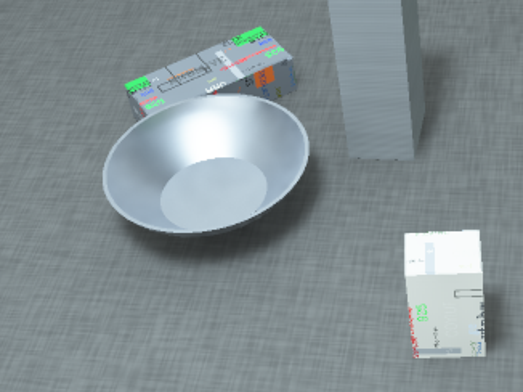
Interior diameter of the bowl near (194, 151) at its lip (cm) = 9.5
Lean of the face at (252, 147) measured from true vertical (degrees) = 50
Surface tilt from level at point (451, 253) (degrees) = 0
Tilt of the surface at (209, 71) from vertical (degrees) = 90
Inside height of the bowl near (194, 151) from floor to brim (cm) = 2.2
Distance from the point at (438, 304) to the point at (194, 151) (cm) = 17.4
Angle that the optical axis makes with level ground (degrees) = 42
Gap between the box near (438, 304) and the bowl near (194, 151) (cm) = 7.2
